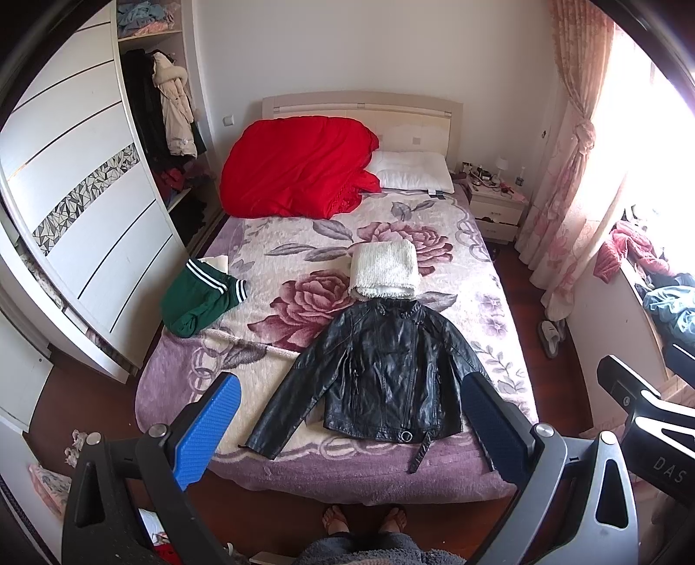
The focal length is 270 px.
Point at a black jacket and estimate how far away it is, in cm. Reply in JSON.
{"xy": [382, 369], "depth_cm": 81.2}
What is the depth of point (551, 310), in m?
1.41
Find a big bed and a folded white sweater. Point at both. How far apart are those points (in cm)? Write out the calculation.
Big bed: pixel (268, 244), depth: about 122.4 cm
Folded white sweater: pixel (385, 268), depth: about 100.5 cm
Gap across the image: about 53.8 cm
Depth gap = 122.4 - 100.5 = 21.9 cm
Total distance = sqrt(gap across the image^2 + depth gap^2) = sqrt(53.8^2 + 21.9^2) = 58.1 cm
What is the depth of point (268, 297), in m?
1.02
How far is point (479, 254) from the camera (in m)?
1.20
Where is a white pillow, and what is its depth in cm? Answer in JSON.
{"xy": [413, 175], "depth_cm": 153.8}
